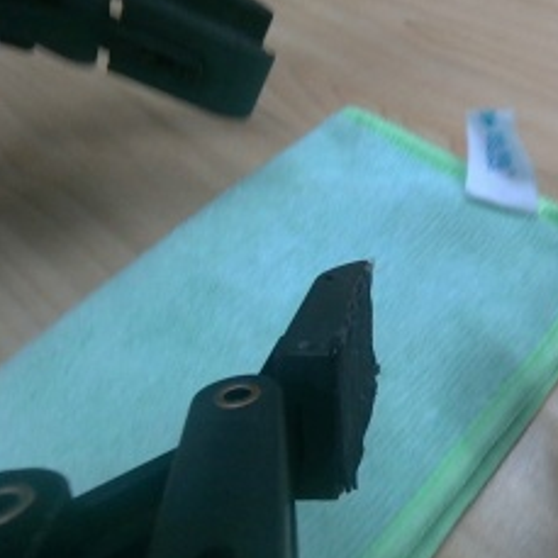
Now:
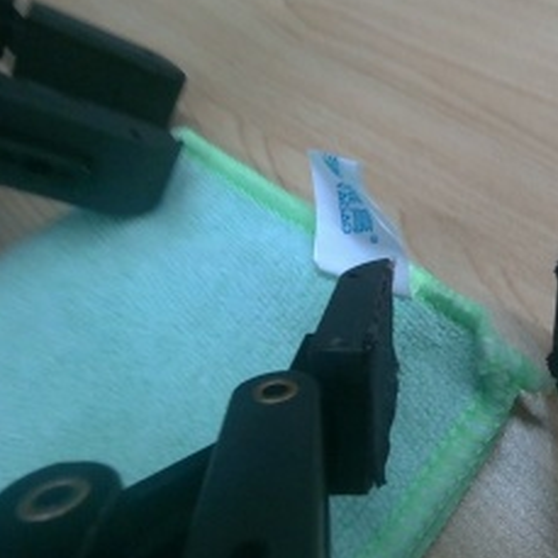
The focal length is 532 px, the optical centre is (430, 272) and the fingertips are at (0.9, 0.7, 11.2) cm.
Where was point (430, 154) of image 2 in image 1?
[534, 131]
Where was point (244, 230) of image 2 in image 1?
[405, 173]
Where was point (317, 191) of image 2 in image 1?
[471, 140]
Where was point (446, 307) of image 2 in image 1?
out of view
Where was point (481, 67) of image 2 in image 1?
out of view
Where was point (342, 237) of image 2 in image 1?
[487, 172]
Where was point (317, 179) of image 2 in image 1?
[472, 131]
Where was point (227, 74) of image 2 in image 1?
[366, 75]
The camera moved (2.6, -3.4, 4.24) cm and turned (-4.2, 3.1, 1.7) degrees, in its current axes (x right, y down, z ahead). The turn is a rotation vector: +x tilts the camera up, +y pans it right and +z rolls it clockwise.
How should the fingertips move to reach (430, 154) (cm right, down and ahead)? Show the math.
In image 1: (534, 131)
Lens distortion: small
With the camera's turn undone = (534, 131) rotated by (4.2, -3.1, -1.7) degrees = (502, 87)
Parallax in x = 502 - 430 = 72 px
Pixels from centre = 502 - 430 = 72 px
Depth = (focal length * move right - pixels from centre * move ahead) / parallax = (532 * 2.6 - 72 * 4.24) / 72 = (1383.2 - 305.28) / 72 = 1077.92 / 72 = 15.0 cm
Right of the camera = (x - centre x) * depth / focal length = (430 - 430) * 15.0 / 532 = 0.0 cm
Down from the camera = (y - centre y) * depth / focal length = (154 - 272) * 15.0 / 532 = -3.3 cm
Offset = (right, down, depth) - fingertips = (0.0, -3.3, 15.0) - (0.9, 0.7, 11.2) = (-0.9, -4.0, 3.8) cm
If I closed now, would that point be between the fingertips? no
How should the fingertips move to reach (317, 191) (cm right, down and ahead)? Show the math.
In image 1: (471, 140)
Lens distortion: small
With the camera's turn undone = (471, 140) rotated by (4.2, -3.1, -1.7) degrees = (438, 97)
Parallax in x = 438 - 317 = 121 px
Pixels from centre = 438 - 430 = 8 px
Depth = (focal length * move right - pixels from centre * move ahead) / parallax = (532 * 2.6 - 8 * 4.24) / 121 = (1383.2 - 33.92) / 121 = 1349.28 / 121 = 11.2 cm
Right of the camera = (x - centre x) * depth / focal length = (317 - 430) * 11.2 / 532 = -2.4 cm
Down from the camera = (y - centre y) * depth / focal length = (191 - 272) * 11.2 / 532 = -1.7 cm
Offset = (right, down, depth) - fingertips = (-2.4, -1.7, 11.2) - (0.9, 0.7, 11.2) = (-3.3, -2.4, 0.0) cm
If I closed now, would that point be between the fingertips? no
